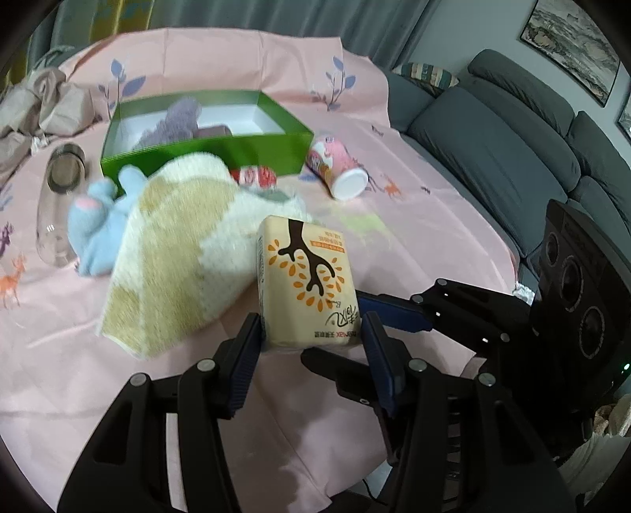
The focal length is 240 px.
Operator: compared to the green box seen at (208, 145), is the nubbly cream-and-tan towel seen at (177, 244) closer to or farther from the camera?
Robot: Closer.
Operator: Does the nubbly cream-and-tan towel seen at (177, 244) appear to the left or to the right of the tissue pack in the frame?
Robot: Left.
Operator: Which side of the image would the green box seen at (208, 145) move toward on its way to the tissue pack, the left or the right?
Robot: Right.
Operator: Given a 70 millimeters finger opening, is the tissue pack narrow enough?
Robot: Yep.
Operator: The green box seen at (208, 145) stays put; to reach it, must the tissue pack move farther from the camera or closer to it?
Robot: Farther.
